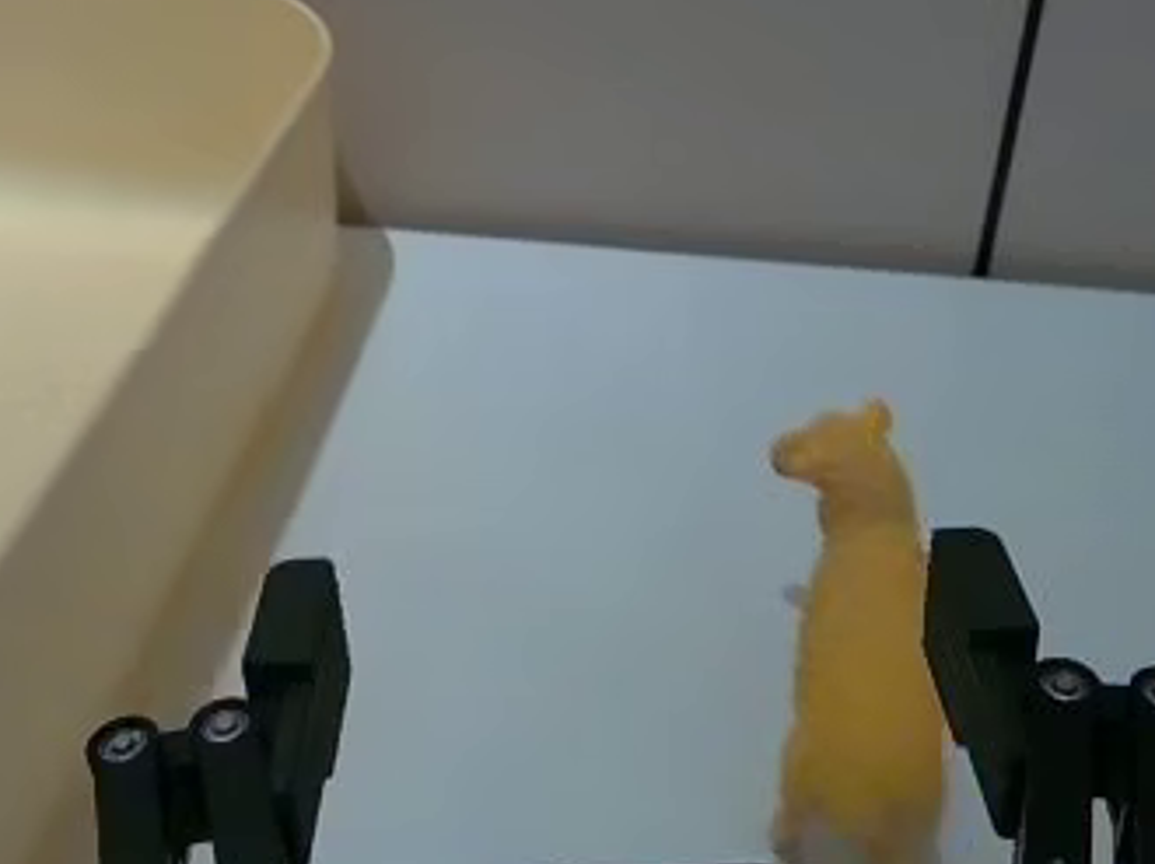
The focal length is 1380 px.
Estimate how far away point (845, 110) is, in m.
0.403
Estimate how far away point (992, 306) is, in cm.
40.5
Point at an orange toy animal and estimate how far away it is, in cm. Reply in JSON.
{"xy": [866, 750], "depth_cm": 22.8}
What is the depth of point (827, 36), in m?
0.389
